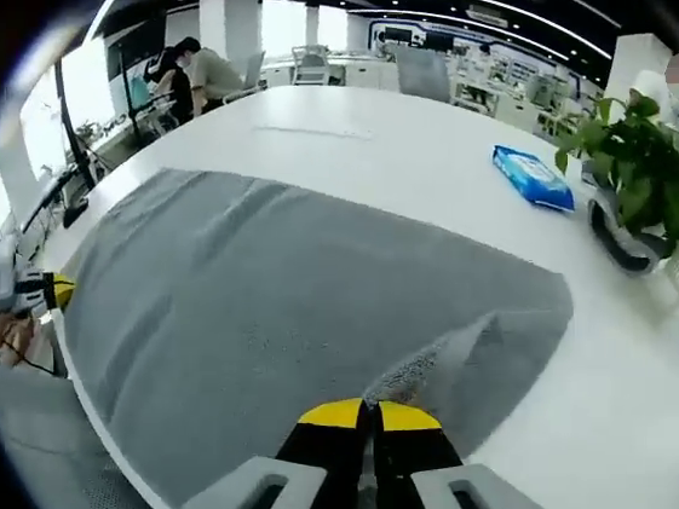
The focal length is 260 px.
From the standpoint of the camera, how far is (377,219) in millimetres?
275

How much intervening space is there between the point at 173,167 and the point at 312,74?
8.630 ft

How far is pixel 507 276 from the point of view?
217mm

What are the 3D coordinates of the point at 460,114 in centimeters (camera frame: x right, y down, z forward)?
(38.7, -48.6, 69.5)

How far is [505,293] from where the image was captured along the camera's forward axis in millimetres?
203

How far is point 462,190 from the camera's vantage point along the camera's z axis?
0.33m

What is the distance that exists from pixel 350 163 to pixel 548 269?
0.31 meters

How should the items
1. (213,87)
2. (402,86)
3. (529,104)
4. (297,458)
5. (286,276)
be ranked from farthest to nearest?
(529,104) > (213,87) > (402,86) > (286,276) > (297,458)

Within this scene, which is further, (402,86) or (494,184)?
(402,86)

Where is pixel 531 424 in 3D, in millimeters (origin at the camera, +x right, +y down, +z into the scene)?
(141, 124, 116)

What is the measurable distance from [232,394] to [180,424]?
0.05 metres

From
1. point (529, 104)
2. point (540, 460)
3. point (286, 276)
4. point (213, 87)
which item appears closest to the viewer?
point (540, 460)

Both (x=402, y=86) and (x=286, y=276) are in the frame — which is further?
(x=402, y=86)

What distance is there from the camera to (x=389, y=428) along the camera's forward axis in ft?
0.24

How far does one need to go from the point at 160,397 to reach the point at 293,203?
9.73 inches

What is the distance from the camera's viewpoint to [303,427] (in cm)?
7.4

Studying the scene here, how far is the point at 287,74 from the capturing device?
2.43 meters

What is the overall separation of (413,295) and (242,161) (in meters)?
0.36

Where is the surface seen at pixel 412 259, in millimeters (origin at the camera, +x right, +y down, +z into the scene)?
(68, 4, 233)

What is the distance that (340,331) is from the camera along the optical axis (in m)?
0.18

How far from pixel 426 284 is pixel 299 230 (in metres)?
0.14

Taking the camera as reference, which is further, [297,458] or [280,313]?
[280,313]

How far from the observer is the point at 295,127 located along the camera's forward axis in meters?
0.52
